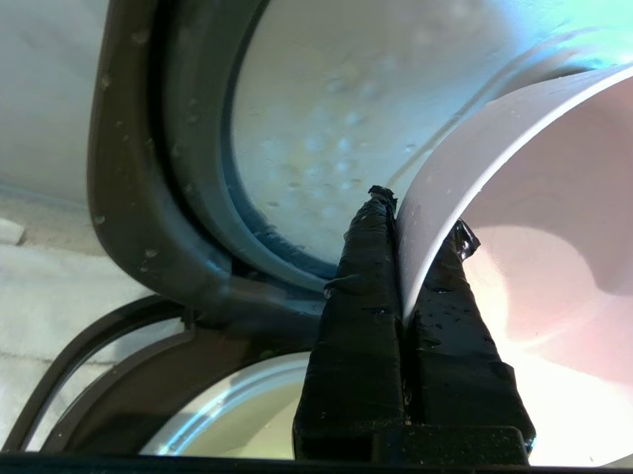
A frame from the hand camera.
- How far is the point at (25, 182) from where the picture was taken? Use a full sentence.
- The camera sees the point at (25, 182) at a depth of 33 cm.
- Order the pale pink bowl at (589, 217) and the point at (41, 116) by distance to the camera: which is closest? Use a full sentence.
- Of the two, the pale pink bowl at (589, 217) and the point at (41, 116), the one nearest the camera is the pale pink bowl at (589, 217).
- Find the distance between the point at (51, 283) and the camera. Use a full sentence.
- The distance between the camera and the point at (51, 283) comes out to 36 cm.
- camera to the point at (527, 239) longer than camera to the point at (48, 277)? Write 1 for yes and 0 for no.
- 0
- Taking 60 cm as the threshold, is the point at (90, 35) beyond it from the camera? Write 1 for yes and 0 for no.
- 0
- camera to the point at (501, 256) distance pls
Use a full sentence.
- By my estimate, the point at (501, 256) is 17 cm from the camera.
- How much is the distance from the point at (48, 277) to the pale pink bowl at (589, 217)? Use a full sentence.
- The straight-line distance between the point at (48, 277) and the pale pink bowl at (589, 217) is 38 cm.
